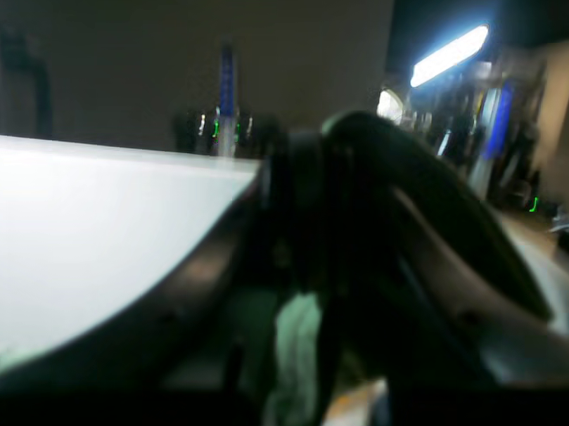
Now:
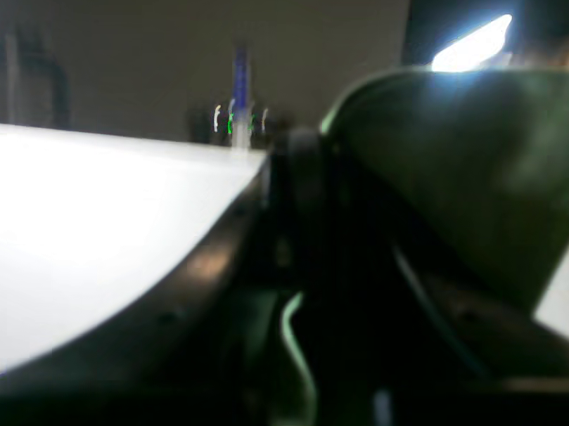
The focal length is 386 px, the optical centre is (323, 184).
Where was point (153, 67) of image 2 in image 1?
[139, 67]
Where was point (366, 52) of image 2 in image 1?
[352, 55]
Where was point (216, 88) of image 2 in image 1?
[202, 91]
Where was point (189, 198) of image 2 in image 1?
[179, 199]
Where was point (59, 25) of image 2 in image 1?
[43, 25]
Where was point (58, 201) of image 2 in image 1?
[50, 202]
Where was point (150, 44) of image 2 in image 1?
[135, 45]
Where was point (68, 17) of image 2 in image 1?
[52, 17]
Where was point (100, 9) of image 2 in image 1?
[85, 9]
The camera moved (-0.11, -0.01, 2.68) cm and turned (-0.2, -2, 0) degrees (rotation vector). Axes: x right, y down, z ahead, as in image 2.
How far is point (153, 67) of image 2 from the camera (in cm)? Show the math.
Same point in image 1: (139, 67)
Lens distortion: small
Corrected for the turn = (139, 67) rotated by (0.2, 2, 0) degrees = (155, 67)
Parallax in x = 155 - 153 = 2 px, too small to triangulate
Depth: about 241.0 cm
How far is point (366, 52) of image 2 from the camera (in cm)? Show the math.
Same point in image 1: (352, 55)
Lens distortion: small
Corrected for the turn = (352, 55) rotated by (0.2, 2, 0) degrees = (366, 53)
Parallax in y = 53 - 52 = 1 px, too small to triangulate
Depth: about 254.9 cm
